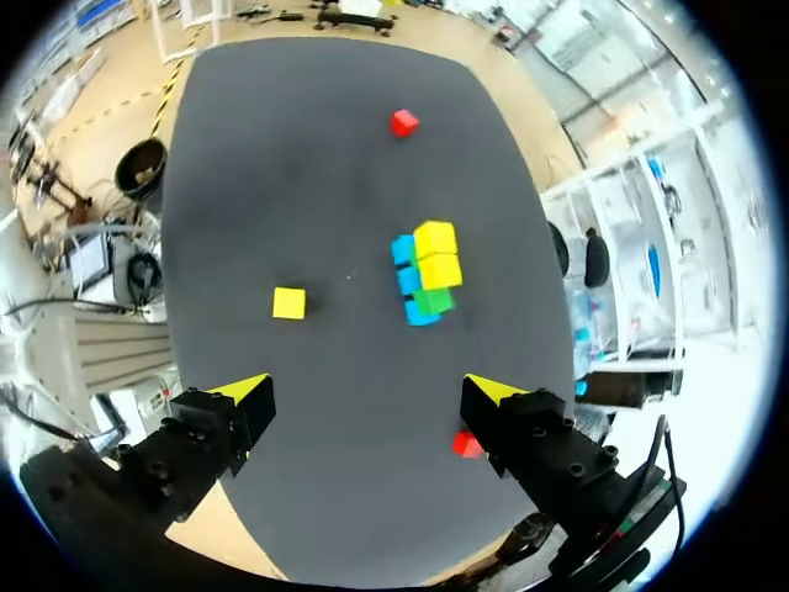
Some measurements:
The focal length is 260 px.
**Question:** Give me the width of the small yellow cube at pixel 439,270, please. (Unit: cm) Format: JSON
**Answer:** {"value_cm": 4.1}

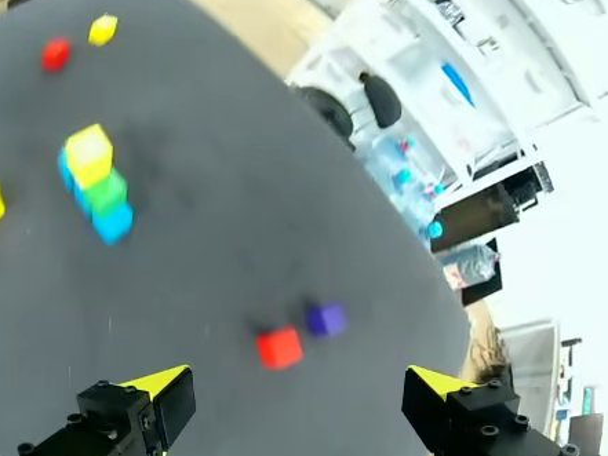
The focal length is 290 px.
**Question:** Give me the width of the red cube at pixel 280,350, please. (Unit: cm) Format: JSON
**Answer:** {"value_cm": 4.1}

